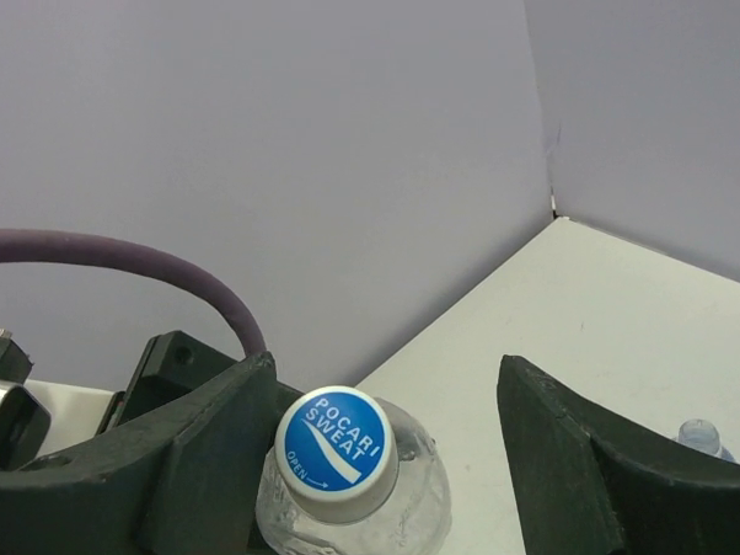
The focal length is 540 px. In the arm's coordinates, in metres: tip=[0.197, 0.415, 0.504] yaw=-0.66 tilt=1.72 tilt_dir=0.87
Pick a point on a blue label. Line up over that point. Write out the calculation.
Blue label: pixel (336, 430)
Going straight down, the gripper lands at: (446, 490)
Error right in the picture ≈ -0.010 m
Error up in the picture ≈ -0.023 m, after correcting for the viewing angle (in raw pixels, the point is above the landing spot)
Picture right, in the arm's axes = (cos(yaw), sin(yaw)) = (cos(-0.66), sin(-0.66)) = (0.790, -0.613)
Picture up, in the arm's axes = (-sin(yaw), cos(yaw)) = (0.613, 0.790)
Move = error right * picture right + error up * picture up = -0.010 * (0.790, -0.613) + (-0.023) * (0.613, 0.790) = (-0.022, -0.012) m
Goal = tip + move = (0.197, 0.415) + (-0.022, -0.012) = (0.175, 0.403) m
Distance to move = sqrt((-0.022)^2 + (-0.012)^2) = 0.025 m
Lined up to begin with (within 0.02 m)? 0.025 >= 0.02, so no
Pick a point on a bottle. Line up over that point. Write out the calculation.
Bottle: pixel (354, 489)
Going straight down, the gripper lands at: (446, 490)
Error right in the picture ≈ -0.008 m
Error up in the picture ≈ -0.035 m
Picture right, in the arm's axes = (cos(yaw), sin(yaw)) = (cos(-0.66), sin(-0.66)) = (0.790, -0.613)
Picture up, in the arm's axes = (-sin(yaw), cos(yaw)) = (0.613, 0.790)
Move = error right * picture right + error up * picture up = -0.008 * (0.790, -0.613) + (-0.035) * (0.613, 0.790) = (-0.028, -0.023) m
Goal = tip + move = (0.197, 0.415) + (-0.028, -0.023) = (0.169, 0.392) m
Distance to move = sqrt((-0.028)^2 + (-0.023)^2) = 0.036 m
Lined up to begin with (within 0.02 m)? 0.036 >= 0.02, so no
